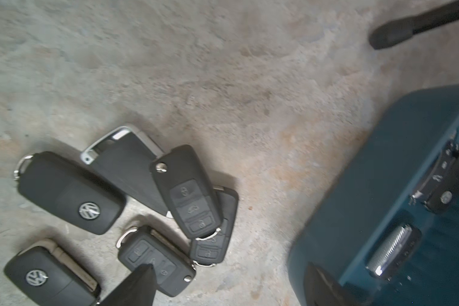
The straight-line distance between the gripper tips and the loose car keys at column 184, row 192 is 5.8 cm.
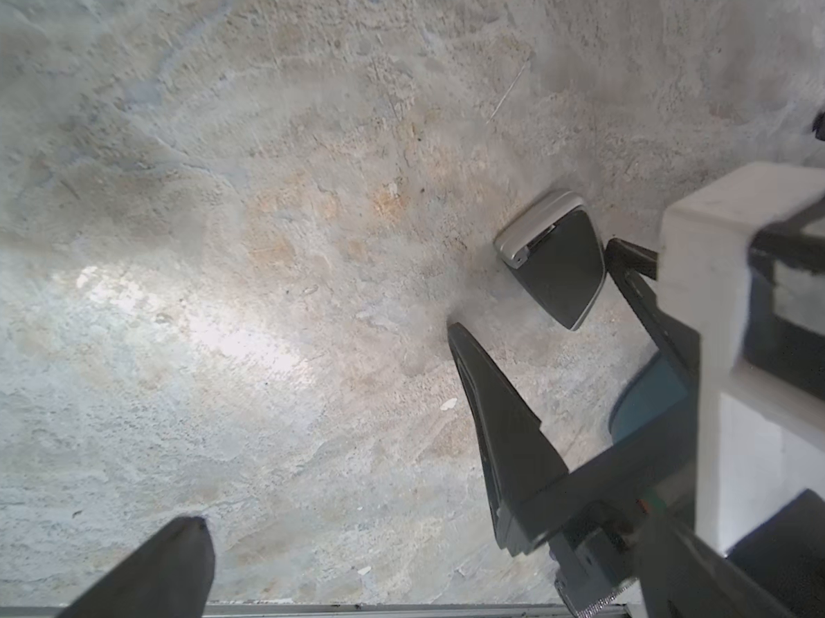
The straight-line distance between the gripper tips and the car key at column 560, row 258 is 12.5 cm.
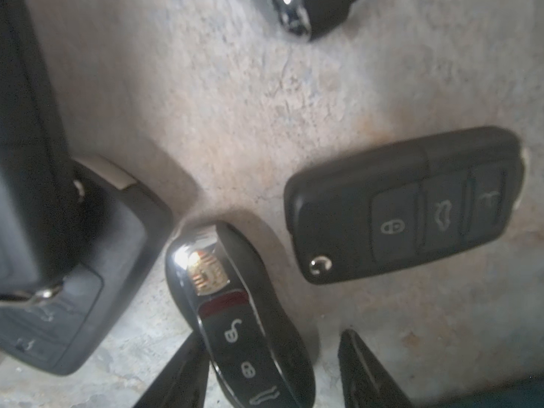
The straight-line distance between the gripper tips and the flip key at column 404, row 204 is 6.6 cm.
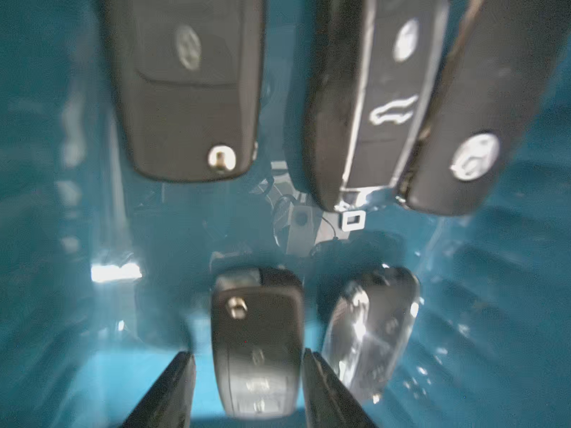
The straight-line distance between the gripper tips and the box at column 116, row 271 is 5.9 cm.
